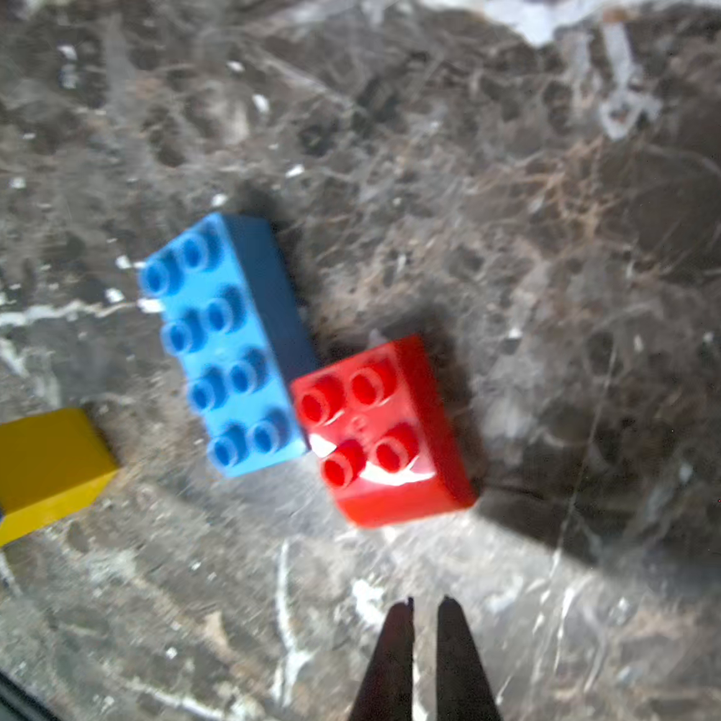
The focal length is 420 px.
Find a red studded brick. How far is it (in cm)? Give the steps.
Location: (382, 429)
Opposite edges: (352, 356), (411, 521)
Size in pixels = sqrt((411 - 352)^2 + (521 - 356)^2) = 175 px
Physical size ≈ 4.2 cm
Depth = focal length * physical size / size in pixels = 420 * 4.2 / 175 = 10.1 cm
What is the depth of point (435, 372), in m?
0.12
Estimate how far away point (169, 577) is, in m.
0.18
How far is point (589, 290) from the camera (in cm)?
9.8
